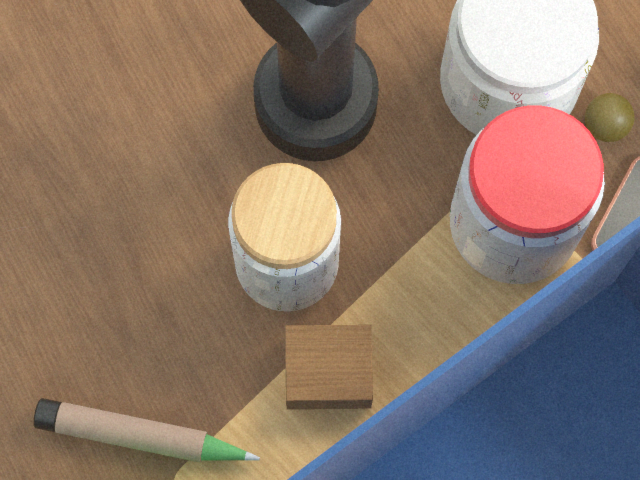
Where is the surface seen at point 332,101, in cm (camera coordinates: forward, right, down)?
(102.4, 0.7, -8.1)

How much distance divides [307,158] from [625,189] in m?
0.195

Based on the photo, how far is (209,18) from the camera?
1.105m

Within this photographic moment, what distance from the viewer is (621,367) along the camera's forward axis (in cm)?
104.5

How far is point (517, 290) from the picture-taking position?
1058 mm

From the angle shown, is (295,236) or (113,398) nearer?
(295,236)

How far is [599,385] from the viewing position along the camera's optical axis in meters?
1.042

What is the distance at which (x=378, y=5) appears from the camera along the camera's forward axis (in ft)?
3.633

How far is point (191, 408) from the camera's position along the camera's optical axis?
1040 millimetres

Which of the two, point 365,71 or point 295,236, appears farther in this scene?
point 365,71

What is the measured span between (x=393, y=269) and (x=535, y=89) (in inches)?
5.76

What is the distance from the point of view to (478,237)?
996 millimetres

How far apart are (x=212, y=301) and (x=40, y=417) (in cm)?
12.4

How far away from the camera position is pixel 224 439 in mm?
1034

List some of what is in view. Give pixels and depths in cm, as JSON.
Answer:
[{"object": "jar", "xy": [526, 194], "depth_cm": 95.6}, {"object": "ball", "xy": [609, 117], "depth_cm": 105.8}]

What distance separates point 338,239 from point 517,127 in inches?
4.60

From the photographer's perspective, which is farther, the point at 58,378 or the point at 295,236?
the point at 58,378

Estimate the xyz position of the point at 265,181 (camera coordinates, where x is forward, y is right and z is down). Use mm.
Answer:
(959, -30, -32)
